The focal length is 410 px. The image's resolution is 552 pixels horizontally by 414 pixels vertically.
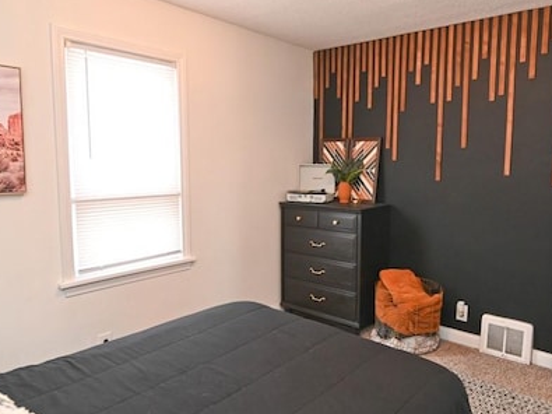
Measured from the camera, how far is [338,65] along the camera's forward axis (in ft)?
12.7

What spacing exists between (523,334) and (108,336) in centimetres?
287

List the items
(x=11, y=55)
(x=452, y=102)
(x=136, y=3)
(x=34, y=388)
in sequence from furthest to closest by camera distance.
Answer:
(x=452, y=102)
(x=136, y=3)
(x=11, y=55)
(x=34, y=388)

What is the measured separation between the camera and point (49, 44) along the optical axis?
2312 millimetres

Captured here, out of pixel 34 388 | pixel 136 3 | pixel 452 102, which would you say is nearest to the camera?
pixel 34 388

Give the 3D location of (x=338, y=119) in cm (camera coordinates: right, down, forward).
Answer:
(61, -84, 393)

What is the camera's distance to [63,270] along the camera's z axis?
247 centimetres

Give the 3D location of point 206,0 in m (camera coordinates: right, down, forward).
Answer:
(-0.46, -1.37, 2.74)

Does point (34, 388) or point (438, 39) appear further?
point (438, 39)

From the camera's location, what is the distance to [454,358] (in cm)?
302

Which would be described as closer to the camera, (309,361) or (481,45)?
(309,361)

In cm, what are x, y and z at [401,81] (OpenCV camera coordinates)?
(108, -107, 346)

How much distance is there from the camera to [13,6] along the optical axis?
7.13 feet

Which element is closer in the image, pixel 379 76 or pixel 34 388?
pixel 34 388

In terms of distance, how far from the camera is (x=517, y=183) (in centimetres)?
295

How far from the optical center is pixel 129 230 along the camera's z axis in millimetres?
2811

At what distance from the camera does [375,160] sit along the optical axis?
367cm

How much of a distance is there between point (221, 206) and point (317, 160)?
1.26m

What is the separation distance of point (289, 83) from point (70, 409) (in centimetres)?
313

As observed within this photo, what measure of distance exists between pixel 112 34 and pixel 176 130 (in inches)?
28.3

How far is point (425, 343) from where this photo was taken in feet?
10.2

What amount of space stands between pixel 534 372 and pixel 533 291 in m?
0.55

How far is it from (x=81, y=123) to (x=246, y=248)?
5.28ft
